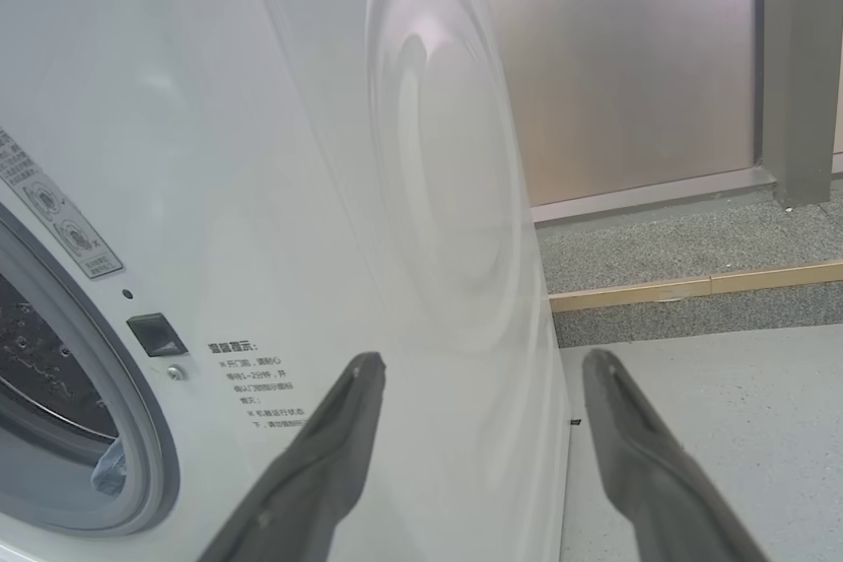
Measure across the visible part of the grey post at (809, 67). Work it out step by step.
Actual span ≈ 13.7 cm
Endpoints: (760, 67), (839, 68)
Span in the image = √((839 - 760)² + (68 - 67)²) = 79 px
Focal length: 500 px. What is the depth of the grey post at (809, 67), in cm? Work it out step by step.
Distance from the camera = focal length · actual span / span in the image = 500 · 13.7 / 79 = 86.7 cm
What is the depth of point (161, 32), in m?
0.148
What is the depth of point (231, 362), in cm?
20.9
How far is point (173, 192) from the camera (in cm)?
17.4
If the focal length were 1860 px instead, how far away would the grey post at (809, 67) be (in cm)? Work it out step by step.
Distance from the camera = focal length · actual span / span in the image = 1860 · 13.7 / 79 = 322.6 cm
